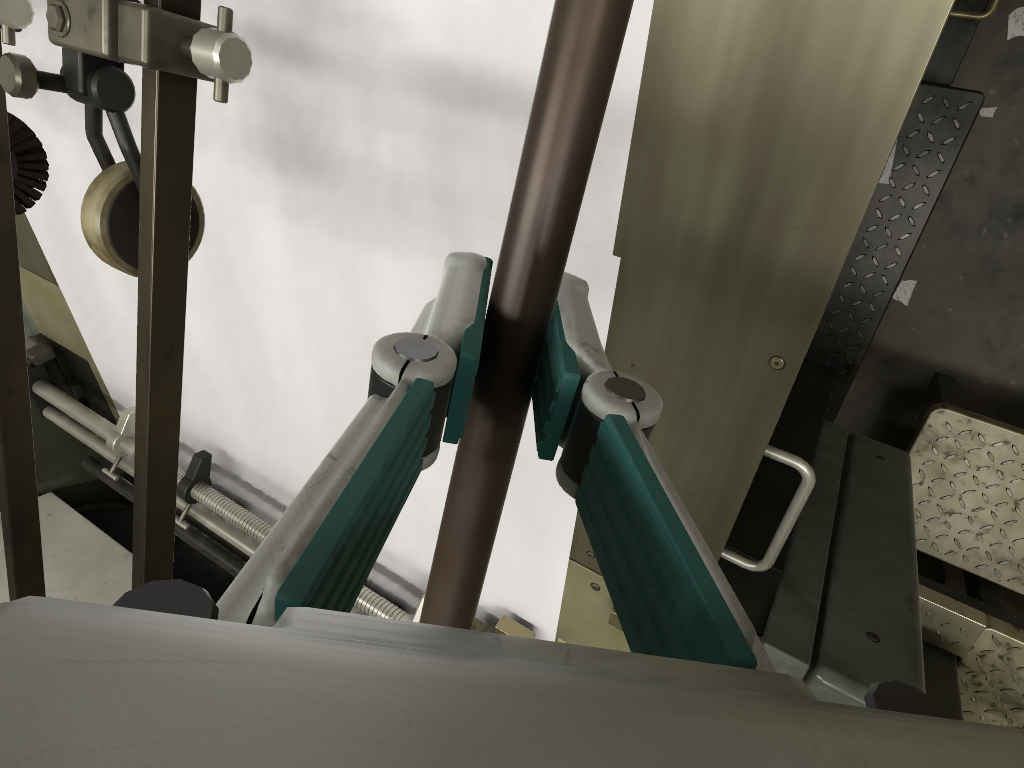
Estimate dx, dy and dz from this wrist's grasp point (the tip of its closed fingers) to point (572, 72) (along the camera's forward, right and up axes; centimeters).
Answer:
(-4.0, 1.3, 5.0)

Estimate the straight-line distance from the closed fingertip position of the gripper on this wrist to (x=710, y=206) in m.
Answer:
0.171

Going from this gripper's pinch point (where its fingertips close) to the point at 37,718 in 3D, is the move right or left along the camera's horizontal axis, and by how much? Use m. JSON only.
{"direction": "left", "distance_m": 0.031}

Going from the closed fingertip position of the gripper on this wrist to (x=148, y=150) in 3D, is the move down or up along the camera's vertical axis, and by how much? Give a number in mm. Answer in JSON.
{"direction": "up", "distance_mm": 66}

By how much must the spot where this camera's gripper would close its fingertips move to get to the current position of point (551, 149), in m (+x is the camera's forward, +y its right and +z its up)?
(-0.035, 0.009, 0.036)

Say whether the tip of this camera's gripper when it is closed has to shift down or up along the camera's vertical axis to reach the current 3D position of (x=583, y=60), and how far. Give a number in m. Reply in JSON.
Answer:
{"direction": "up", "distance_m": 0.052}

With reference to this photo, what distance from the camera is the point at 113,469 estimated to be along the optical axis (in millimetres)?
814

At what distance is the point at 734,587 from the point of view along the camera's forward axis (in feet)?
1.640

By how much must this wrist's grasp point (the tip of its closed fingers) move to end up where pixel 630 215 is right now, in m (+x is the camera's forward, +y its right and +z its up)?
(0.149, 0.061, 0.071)

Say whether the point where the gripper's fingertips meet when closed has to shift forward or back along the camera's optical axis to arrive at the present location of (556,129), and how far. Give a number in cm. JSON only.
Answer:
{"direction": "back", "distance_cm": 3.6}

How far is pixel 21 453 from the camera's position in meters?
0.336

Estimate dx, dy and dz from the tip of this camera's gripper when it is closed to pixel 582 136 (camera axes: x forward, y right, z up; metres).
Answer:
(-0.035, 0.016, 0.038)

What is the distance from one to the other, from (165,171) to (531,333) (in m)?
0.160

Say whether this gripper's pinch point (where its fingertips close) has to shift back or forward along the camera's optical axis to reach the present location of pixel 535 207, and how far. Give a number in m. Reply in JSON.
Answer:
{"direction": "back", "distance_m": 0.030}

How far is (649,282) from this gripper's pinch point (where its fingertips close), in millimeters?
183

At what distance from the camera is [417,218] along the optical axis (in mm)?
399

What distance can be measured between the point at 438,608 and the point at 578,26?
153mm

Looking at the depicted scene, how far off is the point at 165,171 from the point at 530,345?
0.160 metres

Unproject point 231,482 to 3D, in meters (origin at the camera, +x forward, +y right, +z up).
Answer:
(0.818, -0.366, -0.128)

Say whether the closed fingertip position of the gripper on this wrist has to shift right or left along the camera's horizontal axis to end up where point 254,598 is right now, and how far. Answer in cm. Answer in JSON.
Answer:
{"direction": "left", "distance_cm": 3.2}
